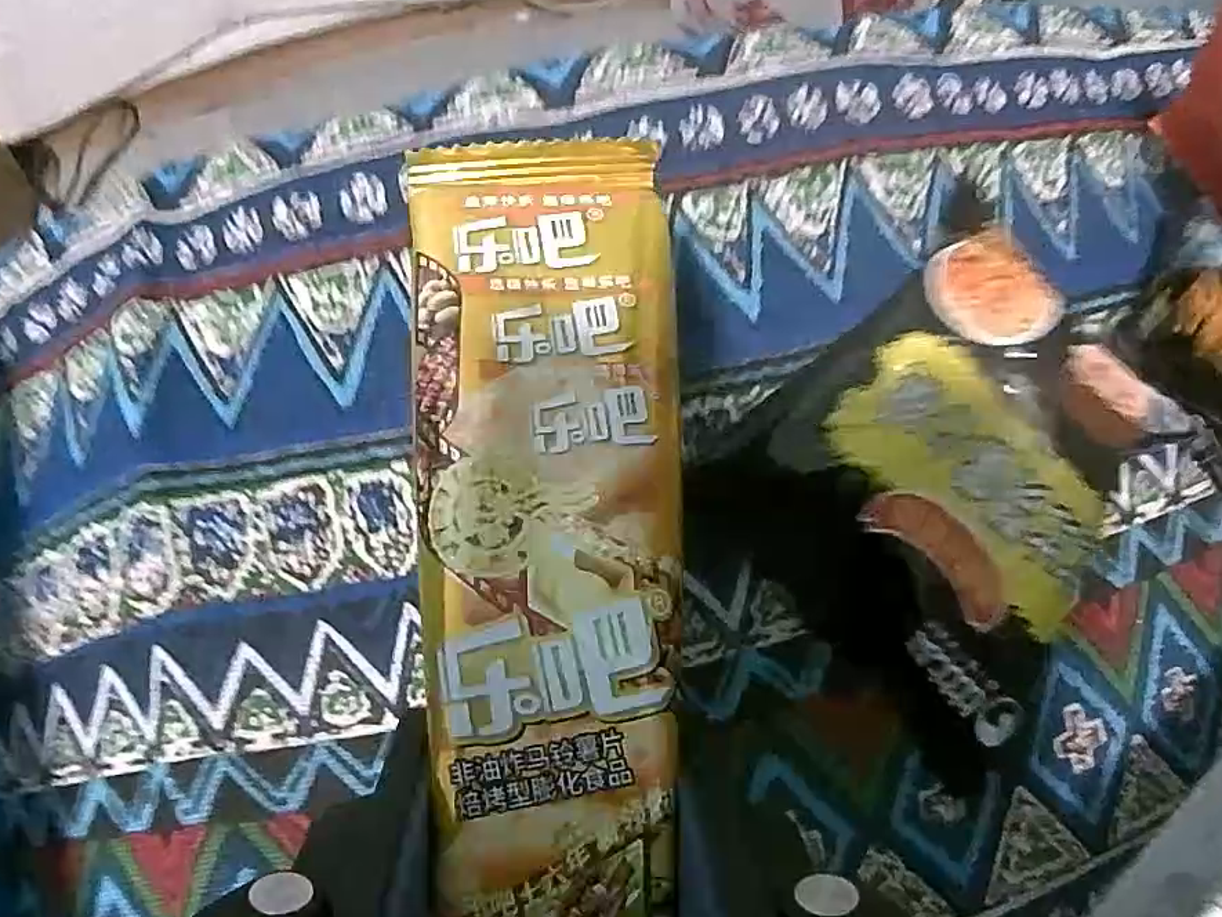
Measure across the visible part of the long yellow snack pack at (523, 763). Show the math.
Real span: about 3.1 cm
Endpoints: (428, 765), (676, 760)
Apparent span = sqrt((676 - 428)^2 + (765 - 760)^2) = 248 px
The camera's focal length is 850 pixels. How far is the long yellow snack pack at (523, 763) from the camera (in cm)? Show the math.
Distance from the camera = focal length * real span / apparent span = 850 * 3.1 / 248 = 10.6 cm
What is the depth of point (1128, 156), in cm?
18.6
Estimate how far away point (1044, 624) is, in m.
0.14
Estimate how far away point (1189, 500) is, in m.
0.17
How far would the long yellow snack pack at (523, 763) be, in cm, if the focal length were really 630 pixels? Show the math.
Distance from the camera = focal length * real span / apparent span = 630 * 3.1 / 248 = 7.9 cm
